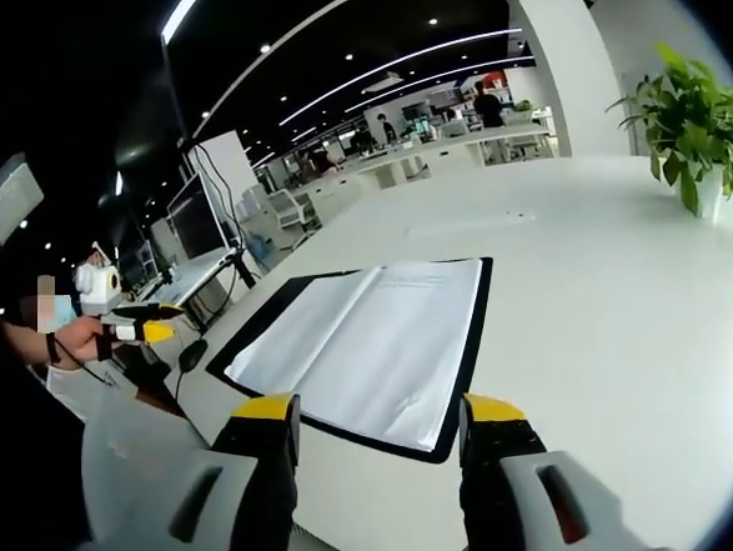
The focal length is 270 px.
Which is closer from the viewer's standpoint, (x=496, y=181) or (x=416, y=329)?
(x=416, y=329)

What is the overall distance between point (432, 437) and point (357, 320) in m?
0.21

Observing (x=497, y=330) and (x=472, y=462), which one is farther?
(x=497, y=330)

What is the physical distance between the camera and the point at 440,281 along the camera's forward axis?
1.227 ft

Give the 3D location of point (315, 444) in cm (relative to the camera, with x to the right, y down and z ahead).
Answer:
(-5.4, 17.0, 22.5)

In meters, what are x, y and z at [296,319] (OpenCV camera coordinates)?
(-0.126, 0.078, 0.460)

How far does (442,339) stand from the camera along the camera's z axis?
0.28 meters

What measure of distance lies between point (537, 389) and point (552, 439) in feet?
0.17

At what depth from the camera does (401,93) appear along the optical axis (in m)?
4.98

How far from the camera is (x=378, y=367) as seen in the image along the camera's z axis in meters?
0.28

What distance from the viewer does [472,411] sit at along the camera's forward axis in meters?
0.09

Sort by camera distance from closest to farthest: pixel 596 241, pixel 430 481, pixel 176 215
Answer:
pixel 430 481
pixel 596 241
pixel 176 215

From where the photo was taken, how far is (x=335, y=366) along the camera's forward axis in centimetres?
30.4

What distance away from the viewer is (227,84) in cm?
258.8

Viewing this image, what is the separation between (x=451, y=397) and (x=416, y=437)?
0.05 m

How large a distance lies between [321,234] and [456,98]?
189.77 inches

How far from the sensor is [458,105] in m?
4.04

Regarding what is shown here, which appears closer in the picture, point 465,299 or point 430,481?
point 430,481

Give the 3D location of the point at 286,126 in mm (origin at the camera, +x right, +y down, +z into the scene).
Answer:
(-1768, -3266, 4947)

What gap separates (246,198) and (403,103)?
382.5cm

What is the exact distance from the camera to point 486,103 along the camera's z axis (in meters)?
3.35

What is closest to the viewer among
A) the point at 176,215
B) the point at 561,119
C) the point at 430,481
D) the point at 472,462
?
the point at 472,462

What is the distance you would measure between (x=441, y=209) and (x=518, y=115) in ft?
13.46
